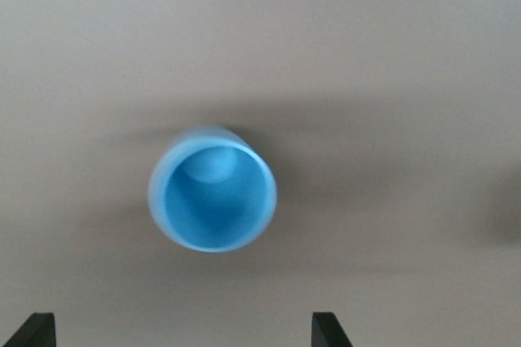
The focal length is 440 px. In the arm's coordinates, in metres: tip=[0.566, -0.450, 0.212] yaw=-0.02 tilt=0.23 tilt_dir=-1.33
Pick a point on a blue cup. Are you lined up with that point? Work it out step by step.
Blue cup: at (212, 189)
Where the gripper would land: (183, 148)
Offset right in the picture ~ 0.024 m
Offset up in the picture ~ -0.037 m
Picture right, in the arm's axes = (cos(yaw), sin(yaw)) = (cos(-0.02), sin(-0.02)) = (1.000, -0.020)
Picture up, in the arm's axes = (-sin(yaw), cos(yaw)) = (0.020, 1.000)
Move = offset right * picture right + offset up * picture up = 0.024 * (1.000, -0.020) + (-0.037) * (0.020, 1.000) = (0.023, -0.037) m
Target = tip + move = (0.566, -0.450) + (0.023, -0.037) = (0.589, -0.487) m
Distance to move = sqrt(0.023**2 + (-0.037)**2) = 0.044 m
Lined up (within 0.02 m)? 0.044 >= 0.02, so no
